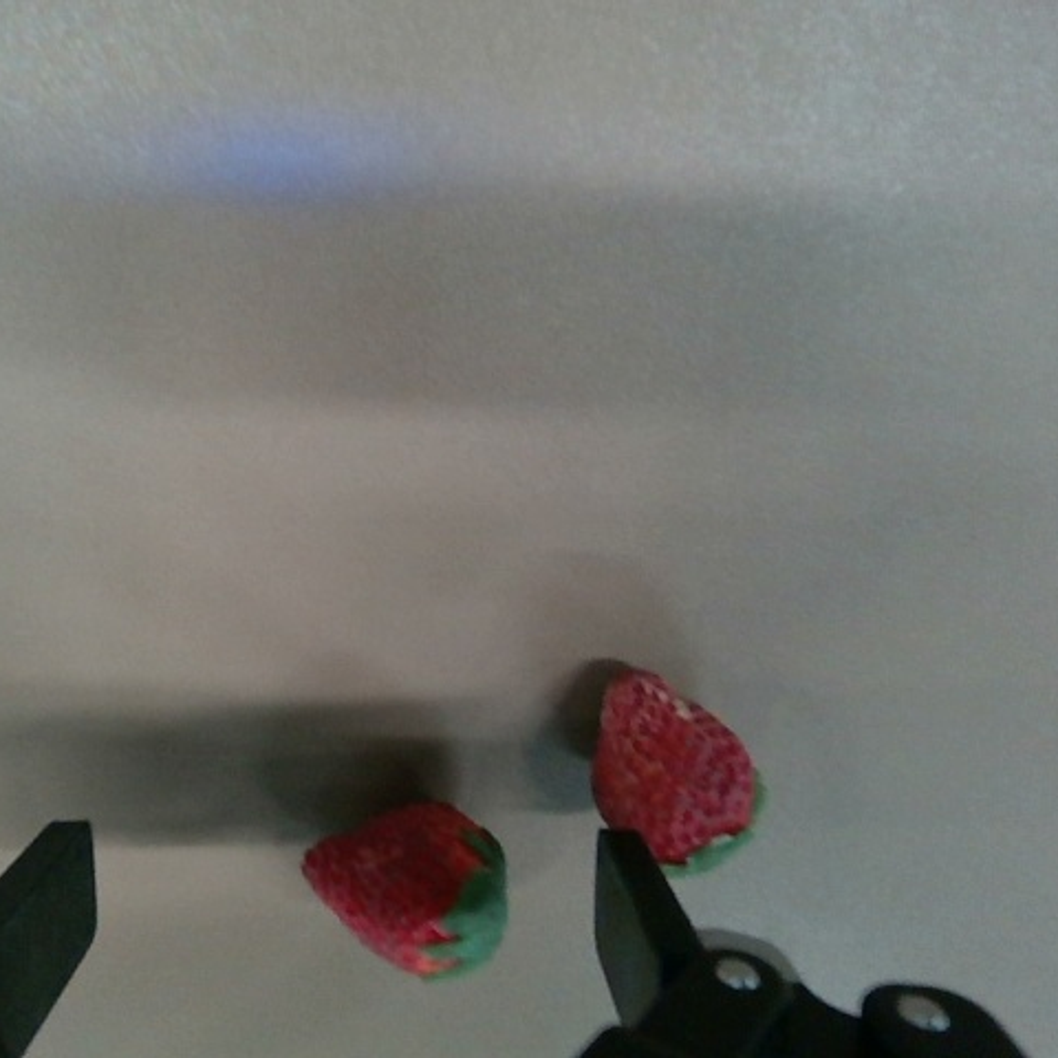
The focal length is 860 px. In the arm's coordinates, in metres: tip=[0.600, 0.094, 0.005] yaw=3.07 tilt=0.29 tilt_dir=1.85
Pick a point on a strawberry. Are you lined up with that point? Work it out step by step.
Strawberry: at (415, 880)
Going straight down, the gripper lands at: (352, 842)
Gap right in the picture: about 0.011 m
Gap up in the picture: about 0.000 m
Picture right, in the arm's axes = (cos(yaw), sin(yaw)) = (cos(3.07), sin(3.07)) = (-0.997, 0.072)
Picture up, in the arm's axes = (-sin(yaw), cos(yaw)) = (-0.072, -0.997)
Move = gap right * picture right + gap up * picture up = 0.011 * (-0.997, 0.072) + 0.000 * (-0.072, -0.997) = (-0.011, 0.001) m
Target = tip + move = (0.600, 0.094) + (-0.011, 0.001) = (0.589, 0.095) m
Length of the move = sqrt((-0.011)^2 + 0.001^2) = 0.011 m
Lined up (within 0.02 m)? 0.011 < 0.02, so yes
